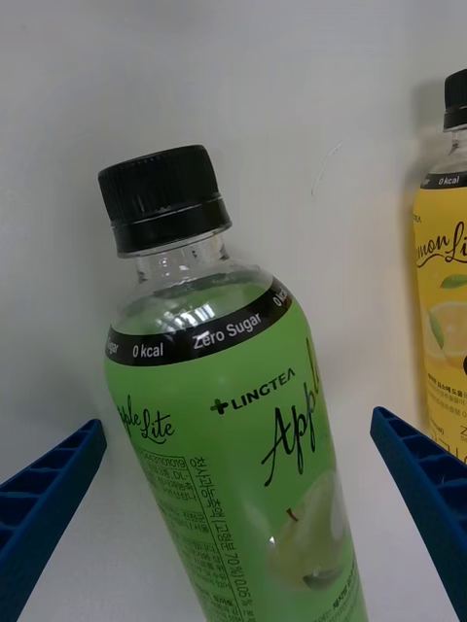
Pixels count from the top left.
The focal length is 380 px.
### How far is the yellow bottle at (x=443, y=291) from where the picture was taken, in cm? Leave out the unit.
17.8

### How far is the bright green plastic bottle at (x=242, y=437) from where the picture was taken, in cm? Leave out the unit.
9.3

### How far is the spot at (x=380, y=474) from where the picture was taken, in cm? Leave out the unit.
22.9

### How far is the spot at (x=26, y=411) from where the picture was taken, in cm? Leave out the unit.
12.7

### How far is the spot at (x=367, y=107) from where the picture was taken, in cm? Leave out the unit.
17.3

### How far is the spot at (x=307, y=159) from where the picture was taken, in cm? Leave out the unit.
16.2

